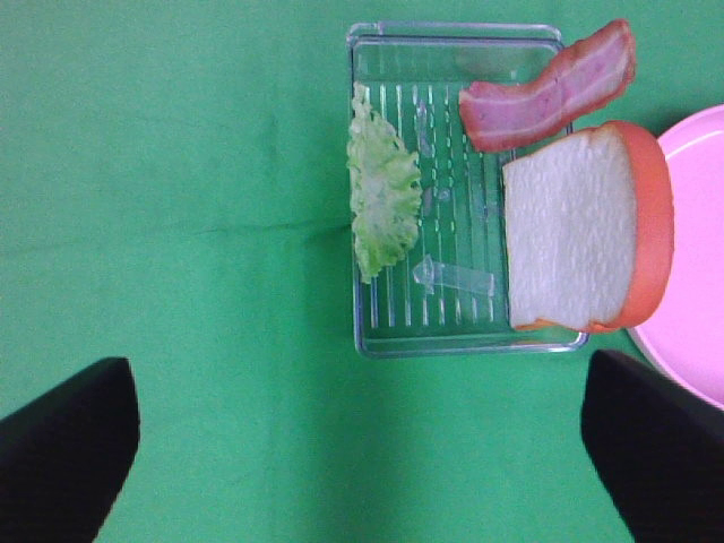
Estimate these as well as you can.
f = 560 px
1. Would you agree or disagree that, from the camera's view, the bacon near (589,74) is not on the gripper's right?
disagree
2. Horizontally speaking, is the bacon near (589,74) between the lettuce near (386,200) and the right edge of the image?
yes
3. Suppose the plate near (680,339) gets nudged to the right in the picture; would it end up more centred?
no
